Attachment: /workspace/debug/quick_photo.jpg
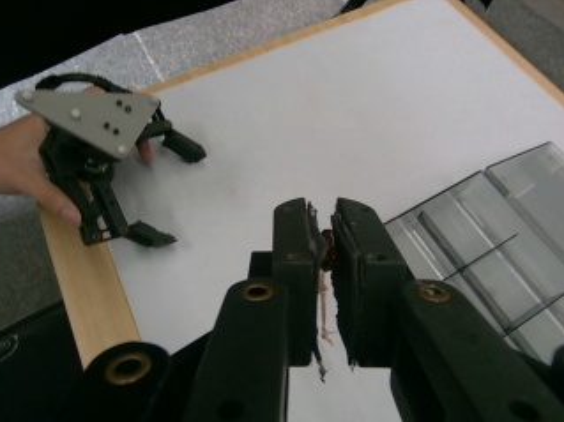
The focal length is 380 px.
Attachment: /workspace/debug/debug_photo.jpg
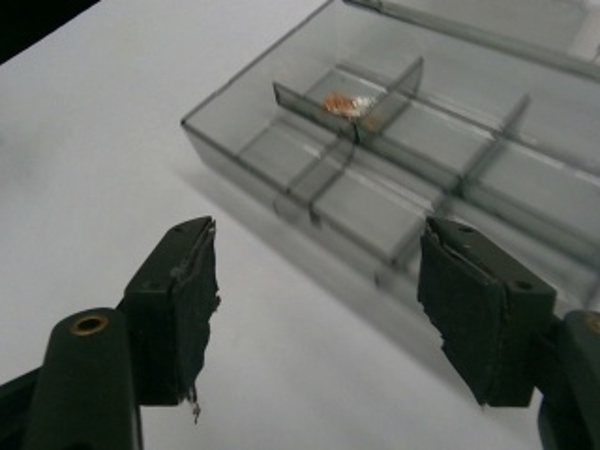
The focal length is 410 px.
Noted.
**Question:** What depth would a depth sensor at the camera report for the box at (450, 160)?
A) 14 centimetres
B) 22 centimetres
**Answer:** B

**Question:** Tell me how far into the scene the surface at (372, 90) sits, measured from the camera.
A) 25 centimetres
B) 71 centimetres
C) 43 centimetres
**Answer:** A

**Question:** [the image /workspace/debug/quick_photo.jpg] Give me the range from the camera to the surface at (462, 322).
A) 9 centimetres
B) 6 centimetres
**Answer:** B

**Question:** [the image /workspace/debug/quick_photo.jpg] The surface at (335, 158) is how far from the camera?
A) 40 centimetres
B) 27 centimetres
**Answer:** A

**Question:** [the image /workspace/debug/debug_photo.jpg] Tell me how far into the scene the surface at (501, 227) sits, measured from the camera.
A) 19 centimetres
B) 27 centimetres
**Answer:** A

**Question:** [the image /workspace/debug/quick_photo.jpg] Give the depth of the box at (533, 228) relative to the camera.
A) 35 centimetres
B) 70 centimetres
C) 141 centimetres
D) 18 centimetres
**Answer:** A

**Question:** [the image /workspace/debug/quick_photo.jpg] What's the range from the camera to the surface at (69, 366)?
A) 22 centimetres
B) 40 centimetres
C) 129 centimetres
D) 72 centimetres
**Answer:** B

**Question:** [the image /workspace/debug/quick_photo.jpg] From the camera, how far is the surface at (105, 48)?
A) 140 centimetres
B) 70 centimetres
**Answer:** A

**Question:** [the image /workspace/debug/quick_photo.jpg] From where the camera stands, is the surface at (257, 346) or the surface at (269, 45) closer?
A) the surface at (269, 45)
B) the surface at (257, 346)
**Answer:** B

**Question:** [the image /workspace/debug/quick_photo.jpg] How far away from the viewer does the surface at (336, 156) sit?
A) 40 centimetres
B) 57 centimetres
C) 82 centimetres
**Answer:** A

